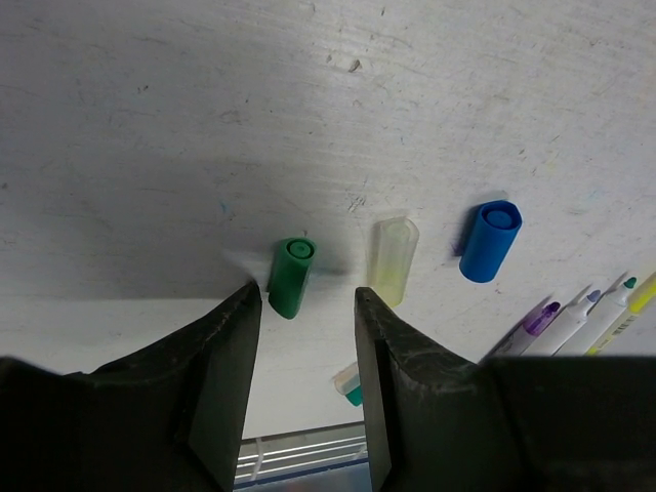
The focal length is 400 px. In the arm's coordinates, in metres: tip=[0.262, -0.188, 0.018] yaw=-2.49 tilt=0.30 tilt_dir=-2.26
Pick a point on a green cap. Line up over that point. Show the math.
Green cap: pixel (294, 253)
Where the gripper would land: (305, 295)
Error right in the image ≈ -0.003 m
Error up in the image ≈ 0.024 m
Image right, in the arm's axes = (cos(yaw), sin(yaw)) = (cos(-2.49), sin(-2.49)) = (-0.795, -0.606)
Image up, in the arm's axes = (-sin(yaw), cos(yaw)) = (0.606, -0.795)
Move = error right * image right + error up * image up = -0.003 * (-0.795, -0.606) + 0.024 * (0.606, -0.795) = (0.017, -0.017) m
Goal = tip + move = (0.262, -0.188) + (0.017, -0.017) = (0.279, -0.205) m
Distance to move = sqrt(0.017^2 + (-0.017)^2) = 0.024 m
Lined up before moving (within 0.02 m)? 0.024 >= 0.02, so no
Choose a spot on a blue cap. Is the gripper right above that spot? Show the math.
Blue cap: pixel (497, 222)
Where the gripper would land: (305, 295)
Error right in the image ≈ 0.070 m
Error up in the image ≈ 0.022 m
Image right, in the arm's axes = (cos(yaw), sin(yaw)) = (cos(-2.49), sin(-2.49)) = (-0.795, -0.606)
Image up, in the arm's axes = (-sin(yaw), cos(yaw)) = (0.606, -0.795)
Move = error right * image right + error up * image up = 0.070 * (-0.795, -0.606) + 0.022 * (0.606, -0.795) = (-0.042, -0.060) m
Goal = tip + move = (0.262, -0.188) + (-0.042, -0.060) = (0.220, -0.248) m
Distance to move = sqrt((-0.042)^2 + (-0.060)^2) = 0.073 m
Lined up (within 0.02 m)? 0.073 >= 0.02, so no
